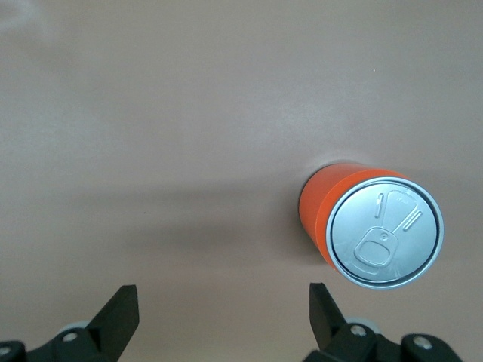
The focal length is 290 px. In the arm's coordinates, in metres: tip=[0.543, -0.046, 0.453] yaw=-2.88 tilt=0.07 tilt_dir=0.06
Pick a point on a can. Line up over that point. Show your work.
Can: at (373, 222)
Spot straight below the gripper: (251, 188)
Offset right in the image: about 0.178 m
Offset up in the image: about -0.026 m
Image right, in the arm's axes = (cos(yaw), sin(yaw)) = (cos(-2.88), sin(-2.88)) = (-0.966, -0.259)
Image up, in the arm's axes = (-sin(yaw), cos(yaw)) = (0.259, -0.966)
Move = offset right * image right + offset up * image up = 0.178 * (-0.966, -0.259) + (-0.026) * (0.259, -0.966) = (-0.179, -0.021) m
Goal = tip + move = (0.543, -0.046) + (-0.179, -0.021) = (0.364, -0.067) m
Distance to move = sqrt((-0.179)^2 + (-0.021)^2) = 0.180 m
Lined up already (within 0.02 m)? 0.180 >= 0.02, so no
